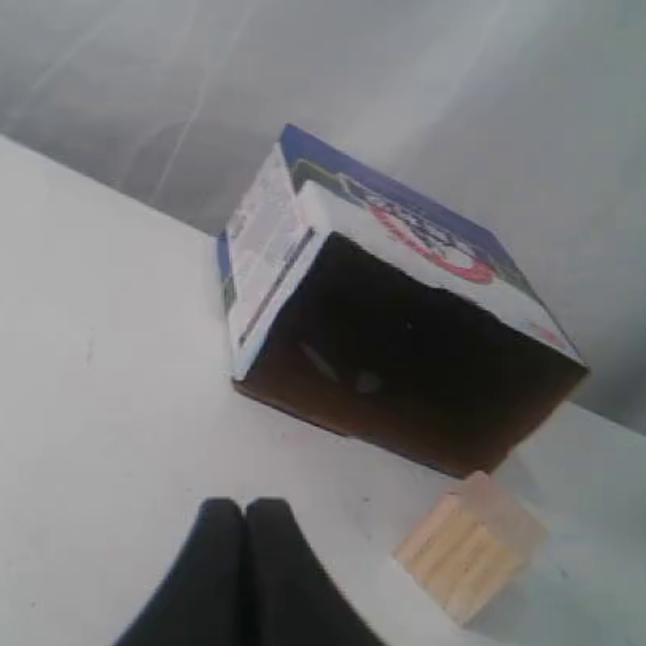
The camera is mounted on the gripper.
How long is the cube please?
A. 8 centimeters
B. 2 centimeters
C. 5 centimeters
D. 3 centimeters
A
